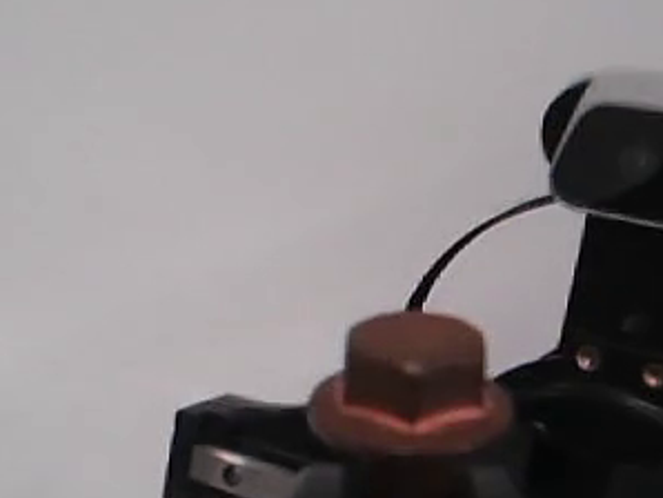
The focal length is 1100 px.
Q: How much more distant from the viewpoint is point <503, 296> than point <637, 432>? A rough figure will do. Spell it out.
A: forty-four centimetres
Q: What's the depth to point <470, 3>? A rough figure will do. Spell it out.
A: fifty-eight centimetres
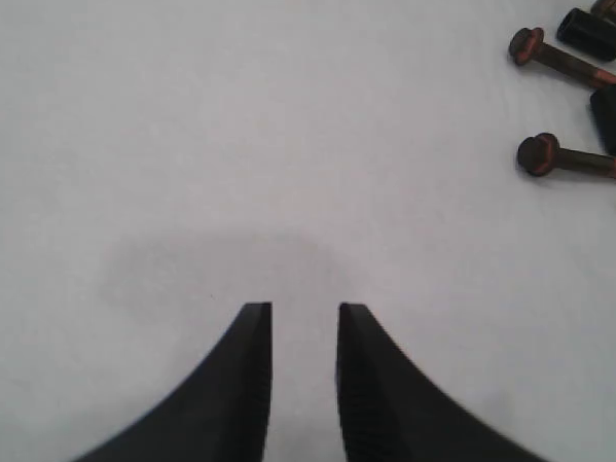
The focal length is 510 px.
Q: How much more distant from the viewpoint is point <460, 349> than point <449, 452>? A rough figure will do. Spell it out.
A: fourteen centimetres
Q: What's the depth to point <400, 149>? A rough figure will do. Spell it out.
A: twenty-six centimetres
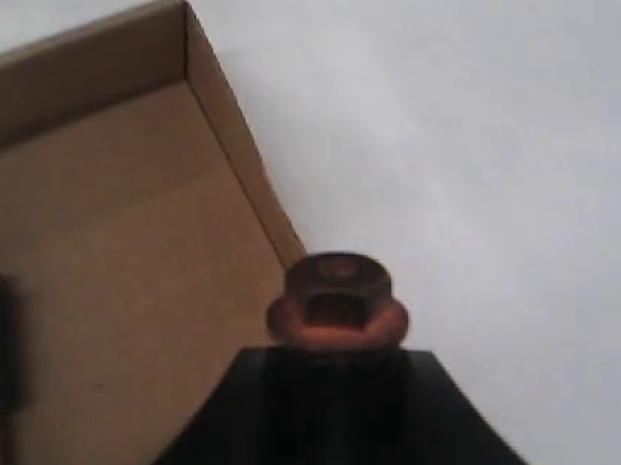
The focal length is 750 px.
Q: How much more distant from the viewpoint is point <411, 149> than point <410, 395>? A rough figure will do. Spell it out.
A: twenty-one centimetres
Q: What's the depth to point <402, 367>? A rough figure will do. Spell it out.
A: eleven centimetres
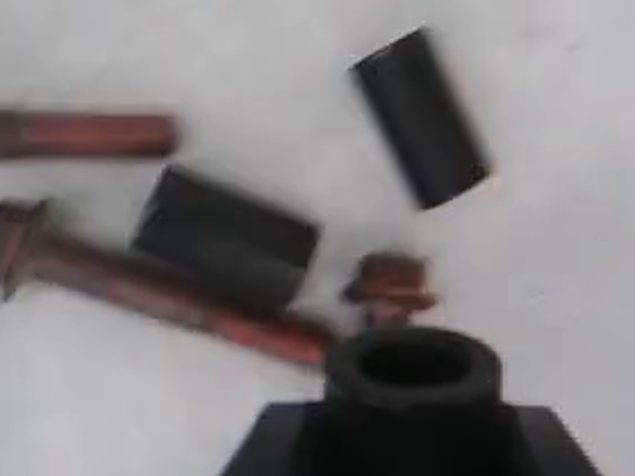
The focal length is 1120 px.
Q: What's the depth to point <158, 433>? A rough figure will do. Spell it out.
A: twenty-three centimetres
